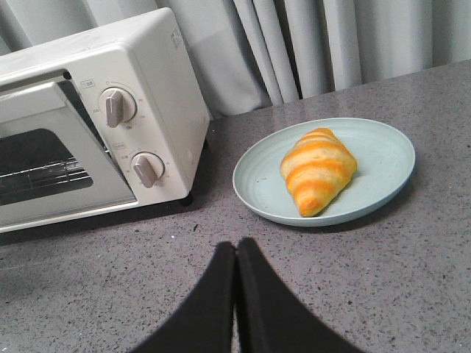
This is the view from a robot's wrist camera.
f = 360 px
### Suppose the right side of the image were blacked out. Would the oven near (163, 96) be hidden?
no

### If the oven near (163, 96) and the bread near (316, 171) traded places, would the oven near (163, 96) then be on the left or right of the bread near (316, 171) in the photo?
right

